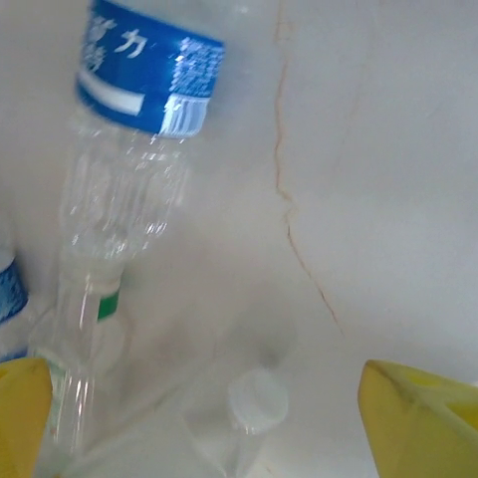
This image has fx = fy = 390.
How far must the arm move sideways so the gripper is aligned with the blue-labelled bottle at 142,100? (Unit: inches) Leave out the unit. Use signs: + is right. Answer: -1.0
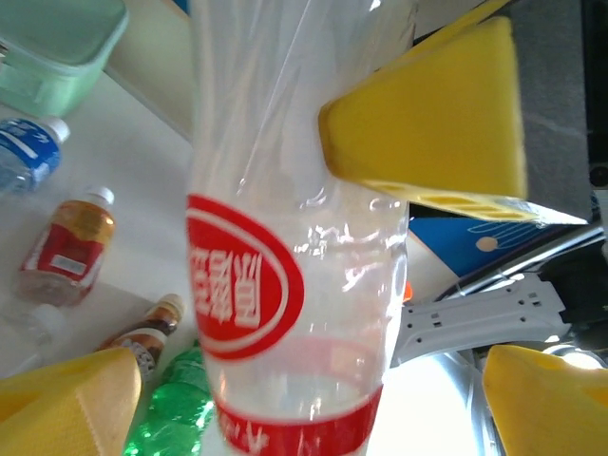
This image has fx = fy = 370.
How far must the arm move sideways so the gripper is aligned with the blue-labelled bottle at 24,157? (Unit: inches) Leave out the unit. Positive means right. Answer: -10.6
